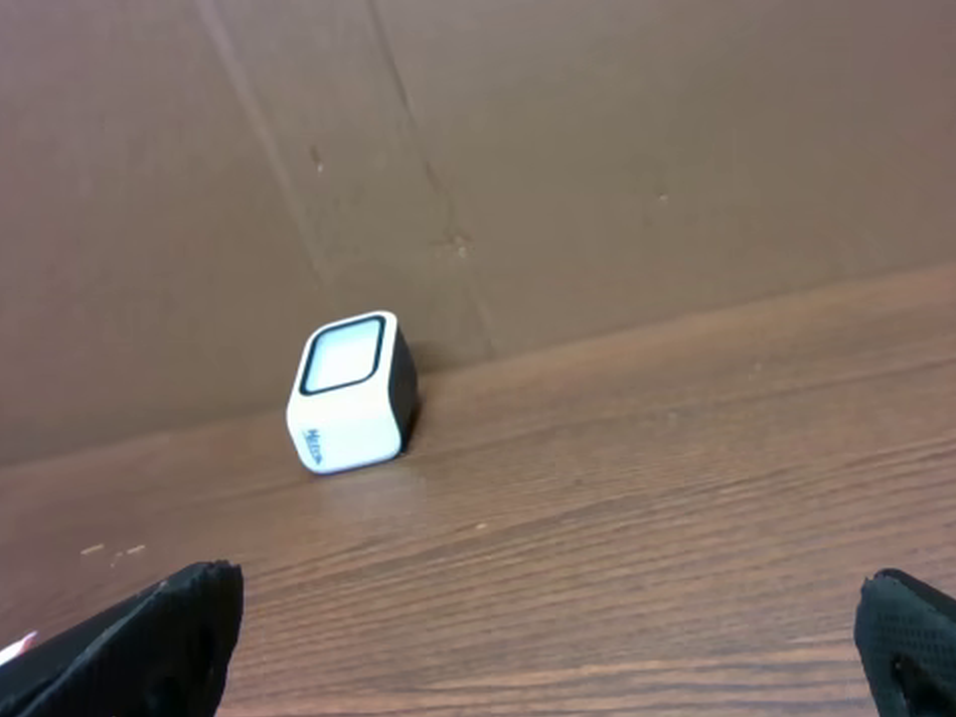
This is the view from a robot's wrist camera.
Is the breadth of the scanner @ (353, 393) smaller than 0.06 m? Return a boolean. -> False
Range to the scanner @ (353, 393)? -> Approximately 52.6 cm.
